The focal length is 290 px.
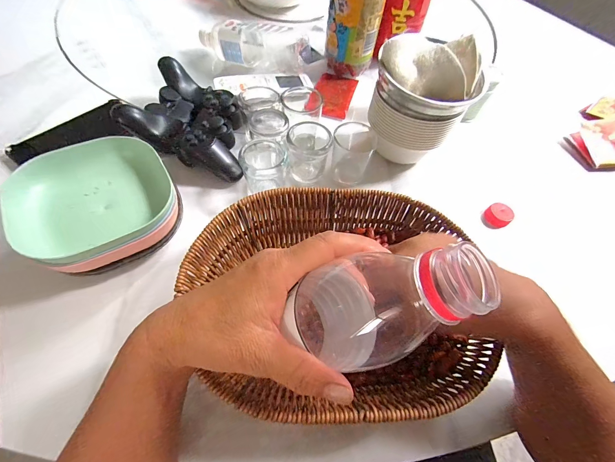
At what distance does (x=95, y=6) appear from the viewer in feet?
2.12

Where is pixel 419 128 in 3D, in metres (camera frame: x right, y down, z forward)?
(0.135, -0.123, 0.348)

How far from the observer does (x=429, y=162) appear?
82.0 centimetres

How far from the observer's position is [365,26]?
1.533ft

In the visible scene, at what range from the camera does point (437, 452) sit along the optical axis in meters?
0.24

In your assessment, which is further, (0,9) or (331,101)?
(0,9)

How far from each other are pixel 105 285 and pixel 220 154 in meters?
0.20

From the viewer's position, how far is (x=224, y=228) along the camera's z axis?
0.28 metres

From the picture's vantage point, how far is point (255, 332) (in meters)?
0.16

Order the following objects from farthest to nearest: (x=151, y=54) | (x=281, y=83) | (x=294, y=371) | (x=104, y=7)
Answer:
(x=104, y=7) → (x=151, y=54) → (x=281, y=83) → (x=294, y=371)

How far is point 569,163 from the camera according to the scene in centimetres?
46.6

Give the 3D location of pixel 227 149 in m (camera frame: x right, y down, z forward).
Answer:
(-0.104, -0.105, 0.373)

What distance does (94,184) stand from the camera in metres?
0.33

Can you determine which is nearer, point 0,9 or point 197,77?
point 197,77

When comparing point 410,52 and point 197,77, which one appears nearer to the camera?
point 410,52

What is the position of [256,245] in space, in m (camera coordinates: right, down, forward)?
(-0.056, 0.016, 0.318)

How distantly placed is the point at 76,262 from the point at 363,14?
50.8 centimetres

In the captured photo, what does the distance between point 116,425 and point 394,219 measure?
0.926ft

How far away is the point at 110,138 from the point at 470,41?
41.9 centimetres

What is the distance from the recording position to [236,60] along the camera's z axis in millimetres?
505

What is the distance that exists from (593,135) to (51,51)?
3.116 feet

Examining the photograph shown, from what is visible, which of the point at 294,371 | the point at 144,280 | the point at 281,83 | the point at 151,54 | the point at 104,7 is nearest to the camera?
the point at 294,371

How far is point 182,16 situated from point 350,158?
0.57 meters
